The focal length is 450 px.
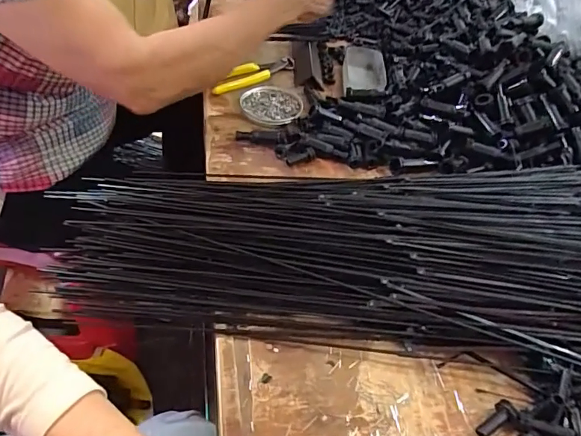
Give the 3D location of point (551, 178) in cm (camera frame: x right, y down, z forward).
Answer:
(30.6, -4.8, 56.0)

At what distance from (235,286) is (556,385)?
29.5cm

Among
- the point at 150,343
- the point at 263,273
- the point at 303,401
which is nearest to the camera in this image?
the point at 303,401

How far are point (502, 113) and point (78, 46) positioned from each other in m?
0.571

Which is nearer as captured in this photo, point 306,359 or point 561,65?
point 306,359

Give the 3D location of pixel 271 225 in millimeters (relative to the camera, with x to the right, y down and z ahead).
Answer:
(-21, 7, 461)

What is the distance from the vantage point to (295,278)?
1.434 feet

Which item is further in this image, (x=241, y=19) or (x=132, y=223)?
(x=241, y=19)

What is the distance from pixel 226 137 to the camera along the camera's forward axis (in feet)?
1.996

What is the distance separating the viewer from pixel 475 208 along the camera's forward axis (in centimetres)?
49.3

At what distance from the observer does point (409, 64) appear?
718 millimetres

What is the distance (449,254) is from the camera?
0.448 metres

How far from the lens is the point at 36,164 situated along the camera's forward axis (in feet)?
2.203

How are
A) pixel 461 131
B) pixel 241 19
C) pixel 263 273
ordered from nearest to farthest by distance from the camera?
pixel 263 273 < pixel 241 19 < pixel 461 131

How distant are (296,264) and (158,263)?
132 mm

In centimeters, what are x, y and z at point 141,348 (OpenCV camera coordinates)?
(-39.9, 34.5, 119.7)

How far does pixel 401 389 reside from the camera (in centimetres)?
41.1

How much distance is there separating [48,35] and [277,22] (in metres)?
0.274

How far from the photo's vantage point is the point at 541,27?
2.551 ft

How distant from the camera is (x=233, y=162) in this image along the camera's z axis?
578 millimetres

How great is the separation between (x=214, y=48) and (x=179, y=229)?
0.761 ft

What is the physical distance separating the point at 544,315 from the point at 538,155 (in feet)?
0.945

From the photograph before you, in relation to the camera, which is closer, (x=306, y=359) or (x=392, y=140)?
(x=306, y=359)
